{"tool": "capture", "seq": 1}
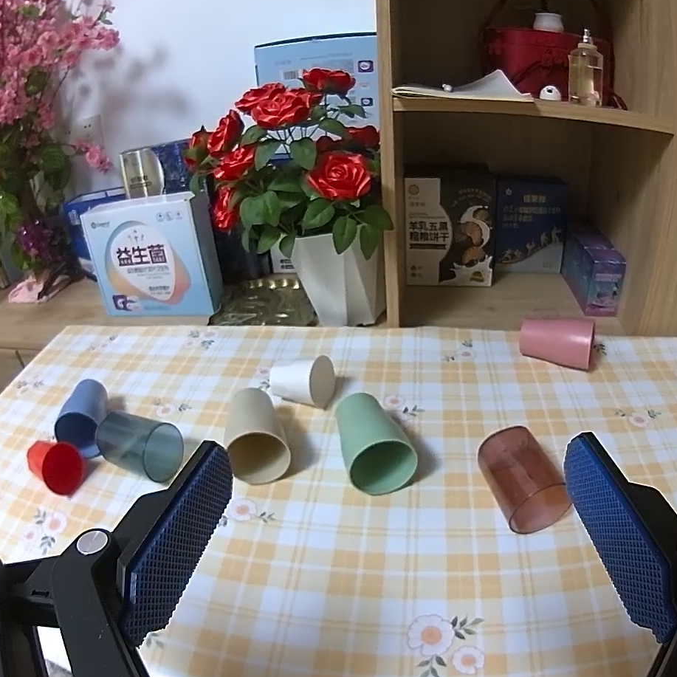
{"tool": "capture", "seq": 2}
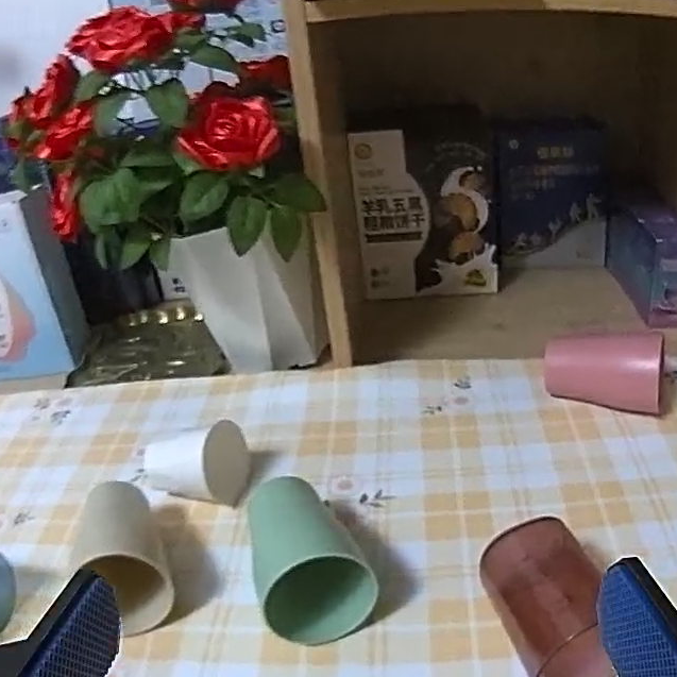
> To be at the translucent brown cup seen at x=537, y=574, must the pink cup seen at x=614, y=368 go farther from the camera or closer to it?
closer
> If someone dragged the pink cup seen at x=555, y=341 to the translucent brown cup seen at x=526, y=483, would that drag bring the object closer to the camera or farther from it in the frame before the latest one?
closer
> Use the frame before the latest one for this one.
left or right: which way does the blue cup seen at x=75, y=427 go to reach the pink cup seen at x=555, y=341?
right
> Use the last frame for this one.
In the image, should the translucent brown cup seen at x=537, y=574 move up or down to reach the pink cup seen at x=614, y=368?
up
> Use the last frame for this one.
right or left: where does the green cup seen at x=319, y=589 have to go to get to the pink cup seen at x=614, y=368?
right
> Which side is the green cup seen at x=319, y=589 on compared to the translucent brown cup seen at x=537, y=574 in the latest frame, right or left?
left
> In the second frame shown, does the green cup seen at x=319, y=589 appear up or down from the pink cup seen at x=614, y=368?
down
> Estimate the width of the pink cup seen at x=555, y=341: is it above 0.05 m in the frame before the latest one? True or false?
true
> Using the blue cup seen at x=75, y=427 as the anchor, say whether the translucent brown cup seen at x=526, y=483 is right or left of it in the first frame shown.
right
